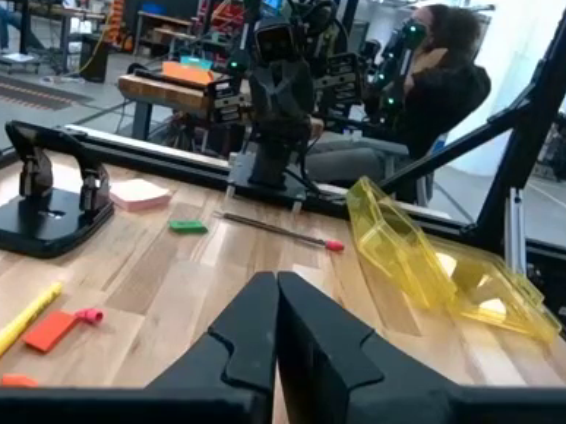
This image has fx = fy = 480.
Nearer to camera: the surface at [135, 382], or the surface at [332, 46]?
The surface at [135, 382]
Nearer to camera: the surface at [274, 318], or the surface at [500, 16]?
The surface at [274, 318]
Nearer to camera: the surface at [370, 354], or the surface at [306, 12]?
The surface at [370, 354]
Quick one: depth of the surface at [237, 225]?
652 mm
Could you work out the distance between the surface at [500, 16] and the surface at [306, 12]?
5006 mm
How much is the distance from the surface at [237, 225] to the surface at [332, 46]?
290 mm
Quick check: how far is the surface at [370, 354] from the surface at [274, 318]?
18 mm
